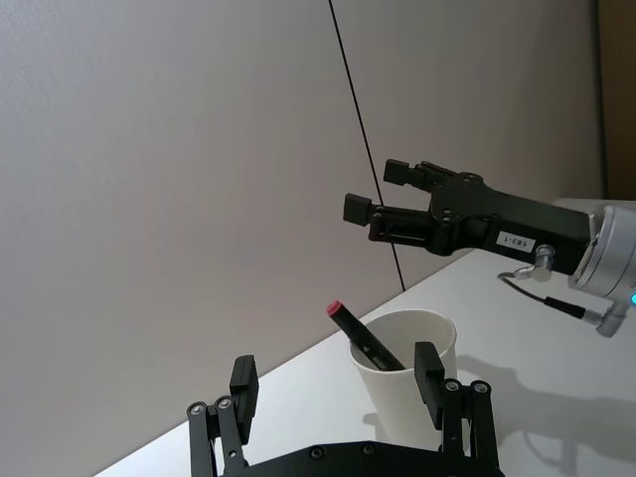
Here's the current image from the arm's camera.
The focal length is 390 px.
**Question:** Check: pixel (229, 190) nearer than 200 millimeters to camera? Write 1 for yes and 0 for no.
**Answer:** 0

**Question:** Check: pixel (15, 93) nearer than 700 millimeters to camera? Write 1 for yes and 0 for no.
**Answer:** 1

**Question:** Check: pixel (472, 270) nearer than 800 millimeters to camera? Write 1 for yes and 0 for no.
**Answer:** 1

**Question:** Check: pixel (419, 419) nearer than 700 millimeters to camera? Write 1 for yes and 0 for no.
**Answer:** 1

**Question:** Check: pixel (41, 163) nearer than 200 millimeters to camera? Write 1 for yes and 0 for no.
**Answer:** 0

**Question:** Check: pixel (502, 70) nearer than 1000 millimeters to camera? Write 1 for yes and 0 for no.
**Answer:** 1

